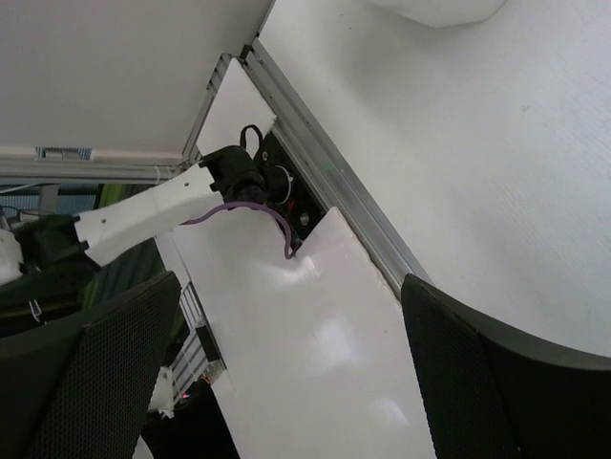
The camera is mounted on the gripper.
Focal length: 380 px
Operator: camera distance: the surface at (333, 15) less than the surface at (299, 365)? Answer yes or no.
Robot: Yes
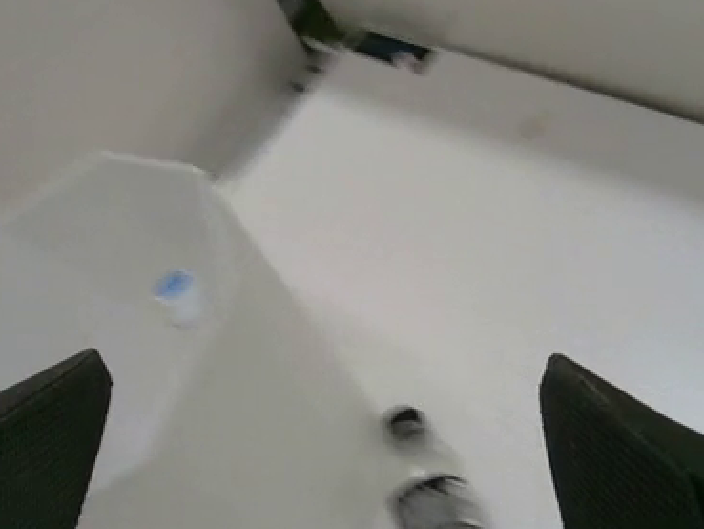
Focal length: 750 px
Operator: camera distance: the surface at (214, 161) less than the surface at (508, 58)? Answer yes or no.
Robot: No
